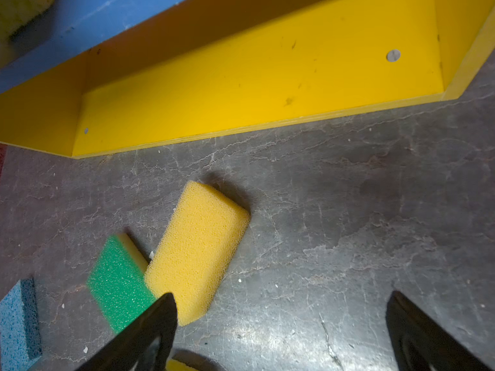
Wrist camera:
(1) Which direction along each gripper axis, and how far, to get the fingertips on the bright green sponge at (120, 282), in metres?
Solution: Left 0.18 m / down 0.12 m / forward 0.11 m
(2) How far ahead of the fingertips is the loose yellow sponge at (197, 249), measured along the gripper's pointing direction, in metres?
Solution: About 0.09 m
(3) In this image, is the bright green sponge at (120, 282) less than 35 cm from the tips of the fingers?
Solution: Yep
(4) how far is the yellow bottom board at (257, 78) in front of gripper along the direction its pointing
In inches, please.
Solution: About 7 in
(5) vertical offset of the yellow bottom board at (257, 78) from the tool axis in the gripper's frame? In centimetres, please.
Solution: Up 8 cm
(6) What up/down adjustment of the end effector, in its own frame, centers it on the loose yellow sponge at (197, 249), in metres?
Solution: Down 0.05 m
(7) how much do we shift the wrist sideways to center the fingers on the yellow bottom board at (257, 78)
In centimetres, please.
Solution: Left 2 cm
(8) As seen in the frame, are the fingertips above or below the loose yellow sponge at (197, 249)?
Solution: Below
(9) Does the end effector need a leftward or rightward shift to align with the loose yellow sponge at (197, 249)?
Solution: Left
